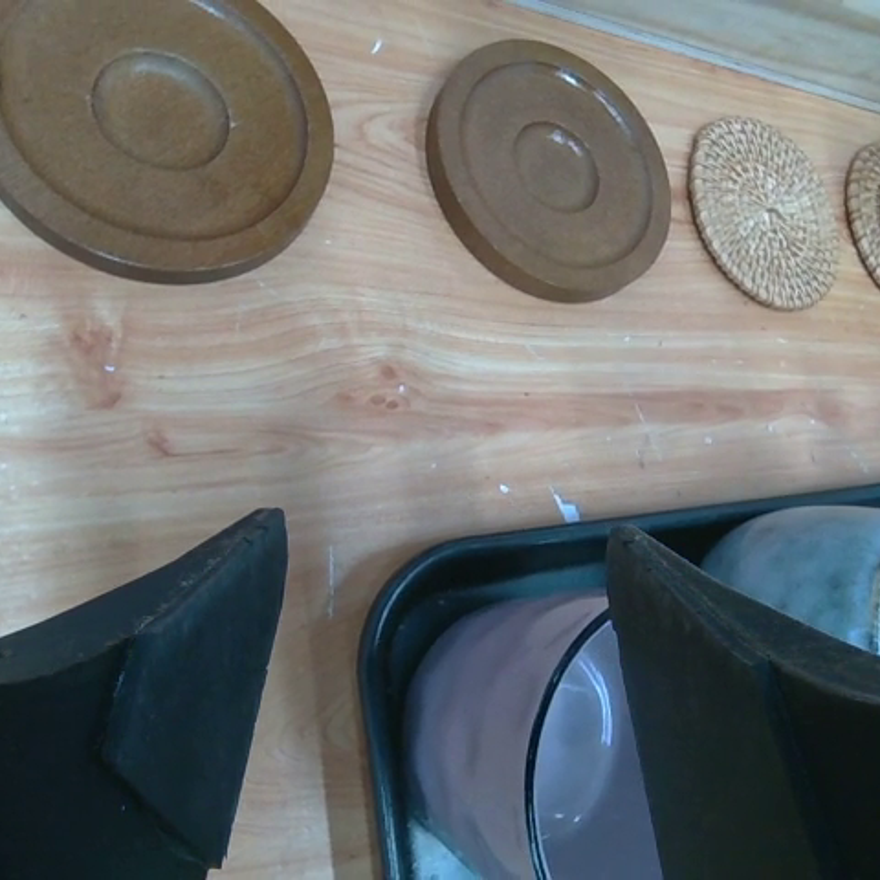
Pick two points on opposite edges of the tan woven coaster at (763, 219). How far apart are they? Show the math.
Real span ~ 9.7 cm
Edges: (737, 118), (789, 309)
Span in pixels = sqrt((789 - 737)**2 + (309 - 118)**2) = 198 px
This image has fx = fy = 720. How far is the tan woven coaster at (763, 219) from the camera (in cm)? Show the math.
Distance = focal length * real span / span in pixels = 720 * 9.7 / 198 = 35.3 cm
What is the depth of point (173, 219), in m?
0.216
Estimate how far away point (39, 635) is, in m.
0.083
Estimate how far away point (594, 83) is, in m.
0.299
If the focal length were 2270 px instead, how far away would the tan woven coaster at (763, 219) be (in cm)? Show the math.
Distance = focal length * real span / span in pixels = 2270 * 9.7 / 198 = 111.2 cm
